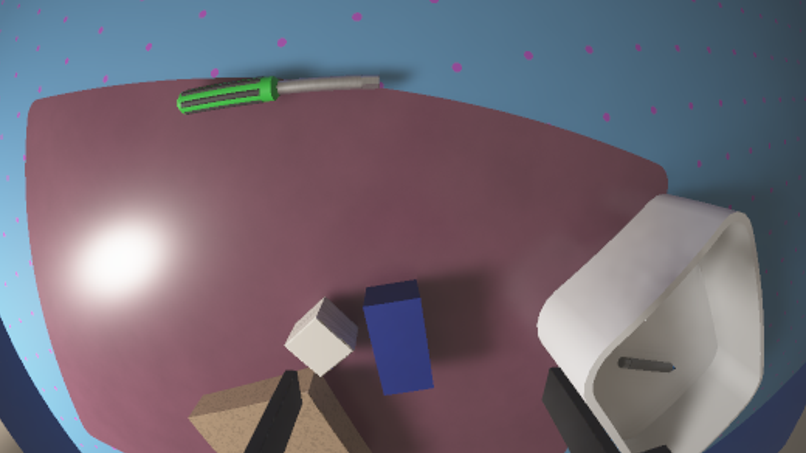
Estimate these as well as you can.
With the gripper as reference, the bin seen at (x=678, y=334) sits to the right.
Right now, the surface at (x=408, y=194) is 12.3cm from the gripper tips.
To touch the box seen at (x=312, y=442), the robot must shift its gripper 7.6cm left, 11.2cm down and 7.6cm forward.
The side of the gripper that the cube seen at (x=323, y=337) is on is the left.
Before approaching the screwdriver seen at (x=265, y=90), the arm must first move 8.7cm left and 12.9cm up.
The block seen at (x=399, y=337) lies to the gripper's left.
